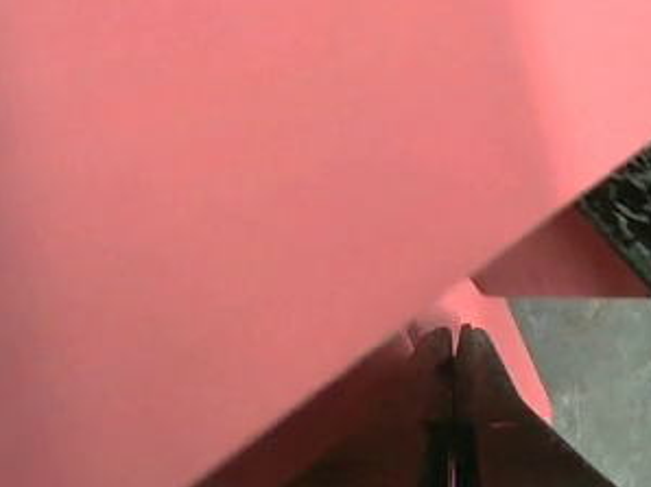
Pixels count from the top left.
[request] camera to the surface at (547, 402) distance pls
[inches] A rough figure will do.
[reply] roughly 7 in
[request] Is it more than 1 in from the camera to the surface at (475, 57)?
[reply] yes
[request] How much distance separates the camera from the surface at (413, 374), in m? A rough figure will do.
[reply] roughly 0.13 m
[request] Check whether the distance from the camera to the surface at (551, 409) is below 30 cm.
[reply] yes
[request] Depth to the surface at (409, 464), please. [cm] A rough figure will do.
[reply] roughly 9 cm
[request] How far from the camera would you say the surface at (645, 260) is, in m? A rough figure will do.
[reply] roughly 0.09 m
